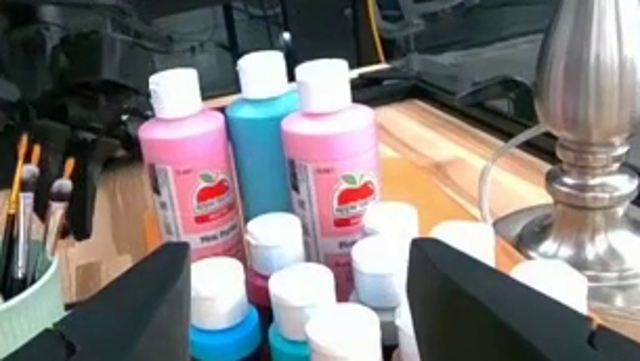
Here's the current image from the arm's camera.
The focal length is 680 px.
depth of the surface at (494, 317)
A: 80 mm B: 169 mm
A
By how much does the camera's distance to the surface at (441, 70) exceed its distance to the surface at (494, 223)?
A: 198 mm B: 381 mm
B
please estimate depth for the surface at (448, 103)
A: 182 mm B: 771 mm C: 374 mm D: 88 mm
B
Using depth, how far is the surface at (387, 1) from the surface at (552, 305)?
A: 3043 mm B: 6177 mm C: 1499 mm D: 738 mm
A
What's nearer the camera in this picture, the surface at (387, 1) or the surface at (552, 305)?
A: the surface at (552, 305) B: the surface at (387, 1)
A
